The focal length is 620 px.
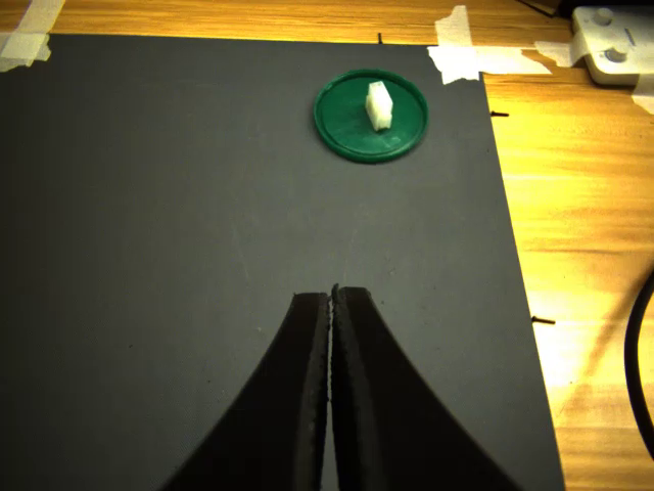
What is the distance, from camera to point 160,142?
0.380 metres

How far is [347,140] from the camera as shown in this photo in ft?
1.281

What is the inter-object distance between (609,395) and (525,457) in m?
0.061

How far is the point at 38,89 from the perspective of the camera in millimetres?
391

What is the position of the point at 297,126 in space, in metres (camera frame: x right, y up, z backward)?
(-0.019, 0.076, -0.394)

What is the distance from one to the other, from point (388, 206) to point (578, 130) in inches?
5.73

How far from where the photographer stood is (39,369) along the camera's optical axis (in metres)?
0.313

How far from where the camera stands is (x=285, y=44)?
424 mm

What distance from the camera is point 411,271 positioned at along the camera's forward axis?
13.92 inches

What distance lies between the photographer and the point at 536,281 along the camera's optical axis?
360 millimetres

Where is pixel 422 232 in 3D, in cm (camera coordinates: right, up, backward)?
(5.6, 0.8, -36.6)

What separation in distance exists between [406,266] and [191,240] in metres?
0.123

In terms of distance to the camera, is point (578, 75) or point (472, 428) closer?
point (472, 428)

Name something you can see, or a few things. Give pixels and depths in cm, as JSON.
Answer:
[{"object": "lid", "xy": [342, 116], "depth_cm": 40.0}]

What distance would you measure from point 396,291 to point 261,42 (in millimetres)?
199

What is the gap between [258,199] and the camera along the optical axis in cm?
36.7
